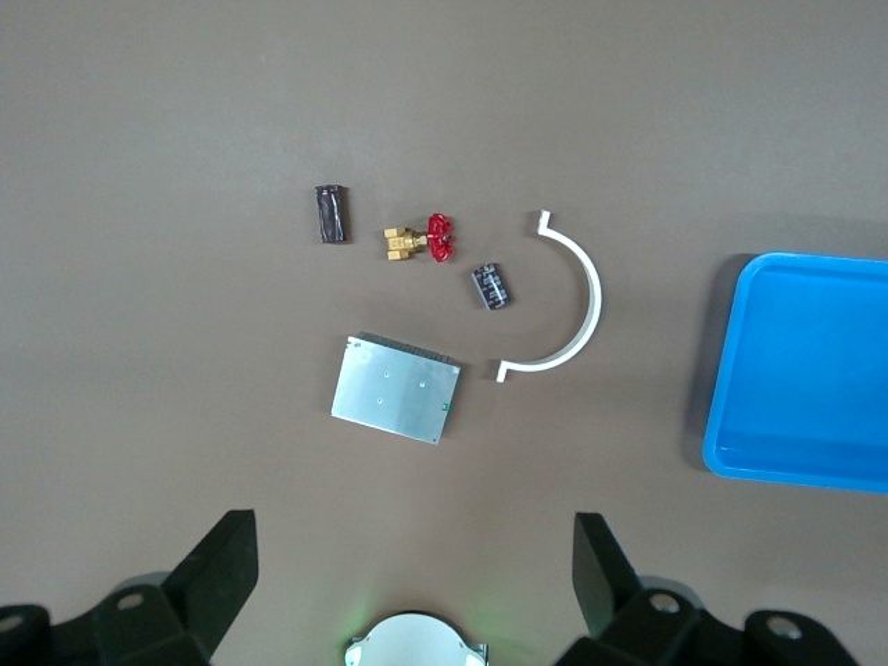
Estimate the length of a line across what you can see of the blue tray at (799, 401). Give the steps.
Actual size ≈ 26.5 cm
Opposite edges: (794, 483), (813, 255)
Size in the image = sqrt((813 - 794)^2 + (483 - 255)^2) = 229 px
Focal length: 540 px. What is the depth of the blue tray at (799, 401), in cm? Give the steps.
Depth = focal length * actual size / size in the image = 540 * 26.5 / 229 = 62.5 cm
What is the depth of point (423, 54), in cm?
56.7
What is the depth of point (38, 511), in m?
0.712
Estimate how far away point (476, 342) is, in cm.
63.5
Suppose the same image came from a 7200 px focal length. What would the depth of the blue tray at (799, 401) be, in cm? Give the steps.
Depth = focal length * actual size / size in the image = 7200 * 26.5 / 229 = 833.2 cm
